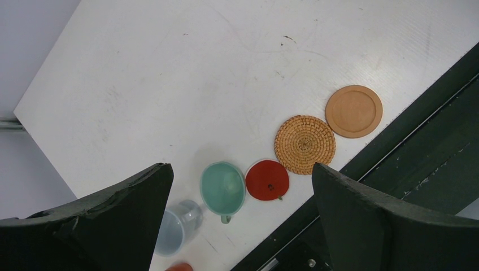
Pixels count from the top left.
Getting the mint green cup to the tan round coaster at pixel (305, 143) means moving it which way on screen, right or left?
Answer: Right.
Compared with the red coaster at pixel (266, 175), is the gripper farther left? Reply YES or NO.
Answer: YES.
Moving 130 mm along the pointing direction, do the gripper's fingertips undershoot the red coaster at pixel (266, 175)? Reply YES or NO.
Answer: YES.
